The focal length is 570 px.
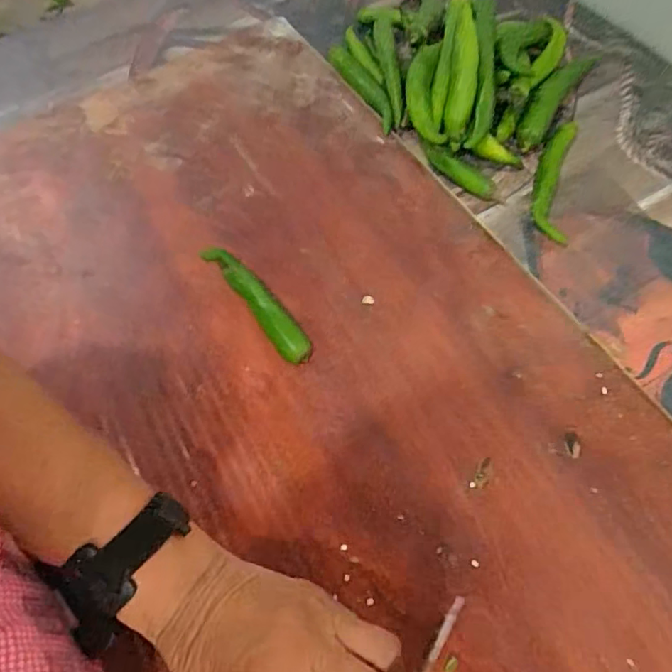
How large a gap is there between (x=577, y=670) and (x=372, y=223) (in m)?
0.342

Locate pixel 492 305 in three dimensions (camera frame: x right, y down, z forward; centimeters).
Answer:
(11.9, -2.3, 43.2)

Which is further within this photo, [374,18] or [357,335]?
[374,18]

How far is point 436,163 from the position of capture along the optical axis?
510mm

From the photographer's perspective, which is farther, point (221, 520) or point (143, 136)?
point (143, 136)

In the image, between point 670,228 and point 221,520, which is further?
point 670,228

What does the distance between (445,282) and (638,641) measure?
0.859 feet

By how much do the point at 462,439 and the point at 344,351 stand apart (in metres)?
0.106

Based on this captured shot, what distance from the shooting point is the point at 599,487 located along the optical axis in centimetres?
35.8

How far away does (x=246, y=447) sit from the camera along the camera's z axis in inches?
15.23

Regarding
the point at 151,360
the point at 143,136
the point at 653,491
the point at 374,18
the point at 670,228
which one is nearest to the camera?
the point at 653,491

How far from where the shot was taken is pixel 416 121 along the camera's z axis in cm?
50.7

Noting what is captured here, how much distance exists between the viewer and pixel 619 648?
31.1 centimetres

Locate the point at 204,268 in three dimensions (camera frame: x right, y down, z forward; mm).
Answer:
(-108, -56, 469)

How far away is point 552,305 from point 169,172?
357 mm

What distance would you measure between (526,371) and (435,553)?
14.3 cm

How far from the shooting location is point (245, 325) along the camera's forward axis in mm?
432

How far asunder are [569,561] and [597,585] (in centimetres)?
1.9

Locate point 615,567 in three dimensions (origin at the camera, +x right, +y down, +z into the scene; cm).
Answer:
(16.4, 13.6, 33.4)

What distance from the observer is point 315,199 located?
0.497 metres

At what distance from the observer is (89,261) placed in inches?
18.82

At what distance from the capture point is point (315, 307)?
441mm

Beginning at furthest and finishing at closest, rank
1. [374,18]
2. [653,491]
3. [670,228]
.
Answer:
[374,18] → [670,228] → [653,491]
